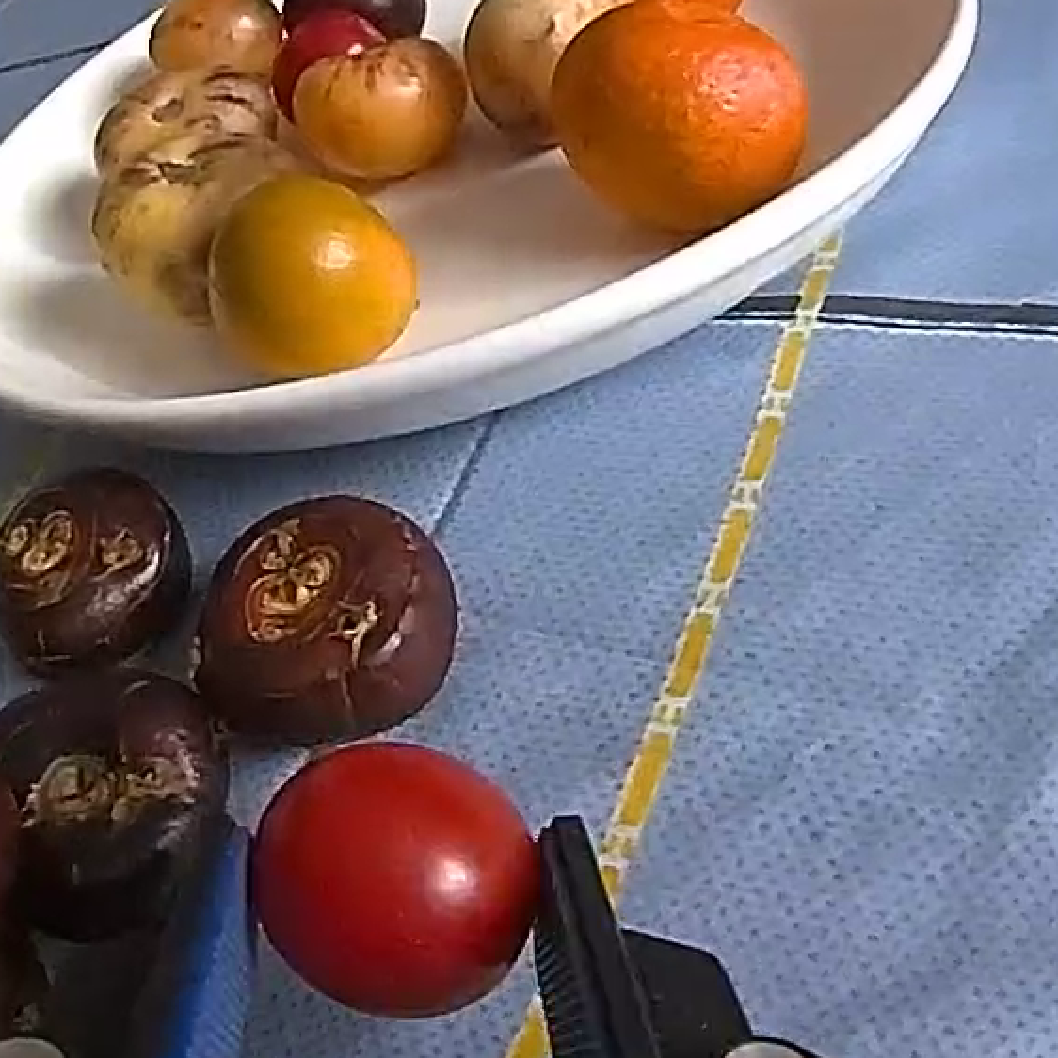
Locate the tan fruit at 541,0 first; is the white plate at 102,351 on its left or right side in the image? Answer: Left.
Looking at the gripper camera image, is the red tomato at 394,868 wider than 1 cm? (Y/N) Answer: Y.
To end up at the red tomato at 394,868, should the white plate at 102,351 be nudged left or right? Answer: Right.
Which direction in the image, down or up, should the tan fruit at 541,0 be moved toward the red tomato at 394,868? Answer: Down.
